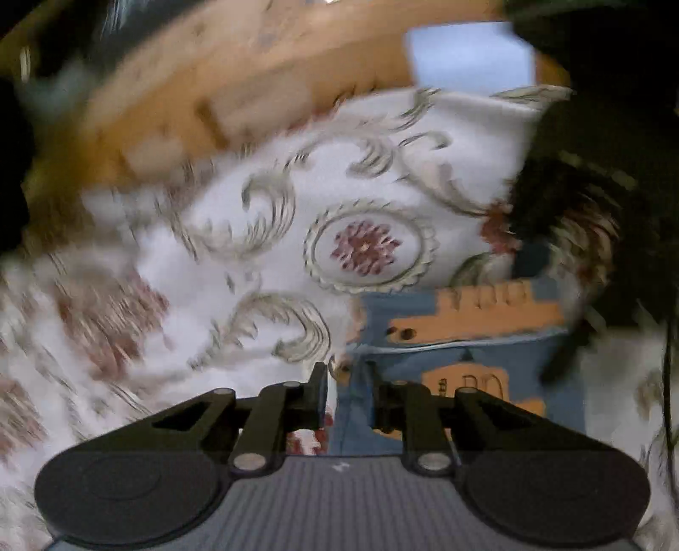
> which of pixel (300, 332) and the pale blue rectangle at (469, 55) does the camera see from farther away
Farther: the pale blue rectangle at (469, 55)
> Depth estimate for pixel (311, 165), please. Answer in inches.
Somewhere near 7.3in.
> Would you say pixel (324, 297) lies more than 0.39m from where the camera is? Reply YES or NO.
NO.
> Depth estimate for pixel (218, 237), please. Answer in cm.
The depth is 21.6cm.
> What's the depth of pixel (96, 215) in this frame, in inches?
Estimated at 14.1in.
